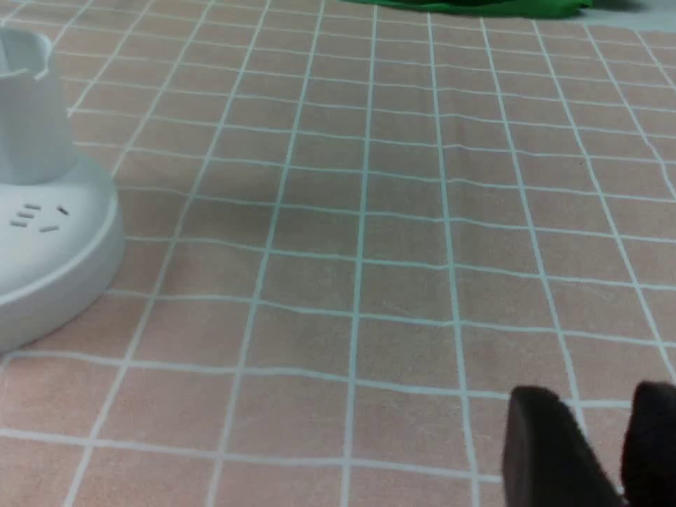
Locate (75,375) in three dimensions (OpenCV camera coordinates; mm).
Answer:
(-108, 50, 267)

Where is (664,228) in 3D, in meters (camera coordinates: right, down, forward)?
(0.192, -0.015, 0.371)

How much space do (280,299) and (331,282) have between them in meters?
0.028

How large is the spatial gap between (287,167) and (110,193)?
0.369ft

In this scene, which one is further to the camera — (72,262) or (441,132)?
(441,132)

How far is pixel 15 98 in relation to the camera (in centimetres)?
28.0

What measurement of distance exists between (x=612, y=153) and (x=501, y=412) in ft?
0.794

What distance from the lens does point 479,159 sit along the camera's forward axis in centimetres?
41.5

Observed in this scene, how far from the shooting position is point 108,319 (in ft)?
0.956

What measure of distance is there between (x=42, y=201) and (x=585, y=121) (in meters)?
0.360

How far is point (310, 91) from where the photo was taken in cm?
46.8

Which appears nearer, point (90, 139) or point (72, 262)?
point (72, 262)

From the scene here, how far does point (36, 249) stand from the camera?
0.911 ft

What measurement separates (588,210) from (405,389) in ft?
0.596

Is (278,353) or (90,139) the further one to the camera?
(90,139)

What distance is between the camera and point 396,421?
0.260 metres

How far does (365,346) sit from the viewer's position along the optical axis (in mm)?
289

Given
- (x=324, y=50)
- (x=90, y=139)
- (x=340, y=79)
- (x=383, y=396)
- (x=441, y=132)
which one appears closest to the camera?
(x=383, y=396)

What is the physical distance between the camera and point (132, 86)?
0.452 m

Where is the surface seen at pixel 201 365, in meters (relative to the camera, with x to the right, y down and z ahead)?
(-0.059, 0.048, 0.275)

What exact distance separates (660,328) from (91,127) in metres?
0.348

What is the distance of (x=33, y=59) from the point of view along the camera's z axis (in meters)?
0.290

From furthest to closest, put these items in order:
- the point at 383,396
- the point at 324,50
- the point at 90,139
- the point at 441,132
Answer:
the point at 324,50, the point at 441,132, the point at 90,139, the point at 383,396
